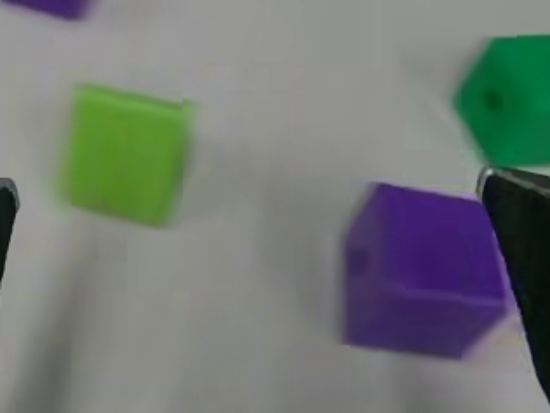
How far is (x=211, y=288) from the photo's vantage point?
0.17 meters

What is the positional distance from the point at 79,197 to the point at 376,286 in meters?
0.08

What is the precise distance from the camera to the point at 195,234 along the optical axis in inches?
6.98

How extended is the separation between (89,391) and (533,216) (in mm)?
98

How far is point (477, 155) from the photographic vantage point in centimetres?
21.7

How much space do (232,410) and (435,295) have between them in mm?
50

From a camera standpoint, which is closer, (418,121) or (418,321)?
(418,321)

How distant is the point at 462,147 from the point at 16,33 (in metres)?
0.15

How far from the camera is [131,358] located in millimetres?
154

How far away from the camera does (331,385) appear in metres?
0.16

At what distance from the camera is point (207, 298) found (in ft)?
0.55

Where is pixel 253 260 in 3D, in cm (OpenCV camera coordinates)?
(-0.6, 1.4, 17.7)

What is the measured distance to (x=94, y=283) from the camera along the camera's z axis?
16.3cm

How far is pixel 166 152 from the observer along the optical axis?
158 mm

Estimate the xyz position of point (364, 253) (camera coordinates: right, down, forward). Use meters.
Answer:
(0.020, 0.010, 0.161)

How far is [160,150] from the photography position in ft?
0.52

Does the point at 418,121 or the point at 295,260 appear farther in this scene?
the point at 418,121

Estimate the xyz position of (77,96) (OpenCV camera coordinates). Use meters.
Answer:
(-0.045, -0.025, 0.151)

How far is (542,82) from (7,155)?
0.15 meters

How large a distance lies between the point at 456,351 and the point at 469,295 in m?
0.03
